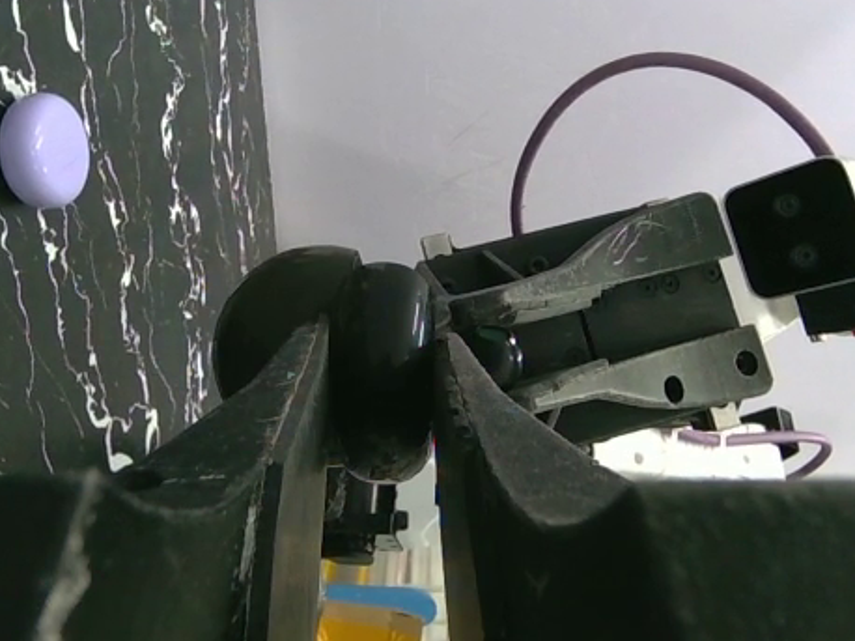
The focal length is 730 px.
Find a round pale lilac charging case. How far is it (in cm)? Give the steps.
Location: (43, 137)
Edges: (43, 92), (43, 206)
Apparent size = 206 - 92 = 114 px
Actual size ~ 4.8 cm
Distance from the camera = focal length * actual size / apparent size = 730 * 4.8 / 114 = 30.7 cm
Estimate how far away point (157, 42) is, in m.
0.460
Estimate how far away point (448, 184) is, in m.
0.756
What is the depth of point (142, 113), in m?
0.438
